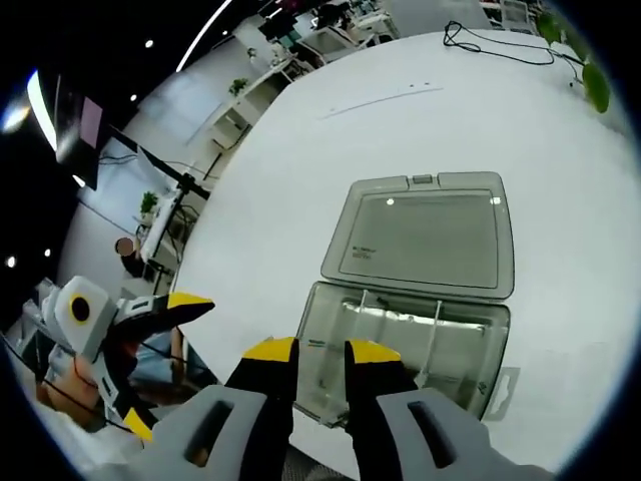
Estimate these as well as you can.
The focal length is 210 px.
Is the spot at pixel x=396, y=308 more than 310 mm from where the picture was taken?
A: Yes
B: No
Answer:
B: No
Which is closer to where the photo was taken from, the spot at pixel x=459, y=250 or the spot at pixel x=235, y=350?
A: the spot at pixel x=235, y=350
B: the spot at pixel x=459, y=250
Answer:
B: the spot at pixel x=459, y=250
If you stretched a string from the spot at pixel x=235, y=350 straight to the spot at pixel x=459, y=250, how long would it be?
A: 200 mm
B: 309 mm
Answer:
B: 309 mm
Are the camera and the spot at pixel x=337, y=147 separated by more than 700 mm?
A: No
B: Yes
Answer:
A: No
